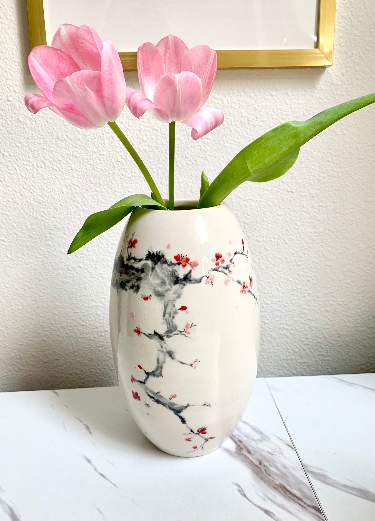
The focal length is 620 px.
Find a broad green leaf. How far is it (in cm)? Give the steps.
Location: (275, 152)
Opposite edges: (197, 205), (374, 92)
Size in the image = sqrt((374 - 197)^2 + (205 - 92)^2) = 210 px
Actual size: about 18.2 cm
Distance from the camera = focal length * actual size / size in the image = 620 * 18.2 / 210 = 53.7 cm
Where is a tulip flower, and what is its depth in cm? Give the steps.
Location: (82, 84)
Opposite edges: (52, 39), (163, 204)
Size in the image = sqrt((163 - 52)^2 + (204 - 39)^2) = 199 px
Actual size: about 16.3 cm
Distance from the camera = focal length * actual size / size in the image = 620 * 16.3 / 199 = 50.8 cm
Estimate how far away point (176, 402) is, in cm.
56.2
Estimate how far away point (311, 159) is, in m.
0.737
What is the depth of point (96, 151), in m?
0.722
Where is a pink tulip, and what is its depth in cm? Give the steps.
Location: (176, 84)
Opposite edges: (146, 44), (209, 131)
Size in the image = sqrt((209 - 146)^2 + (131 - 44)^2) = 107 px
Actual size: about 9.2 cm
Distance from the camera = focal length * actual size / size in the image = 620 * 9.2 / 107 = 53.3 cm
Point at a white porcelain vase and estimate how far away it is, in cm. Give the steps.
Location: (184, 324)
Opposite edges: (182, 201), (189, 456)
Size in the image = sqrt((189 - 182)^2 + (456 - 201)^2) = 255 px
Actual size: about 22.7 cm
Distance from the camera = focal length * actual size / size in the image = 620 * 22.7 / 255 = 55.2 cm
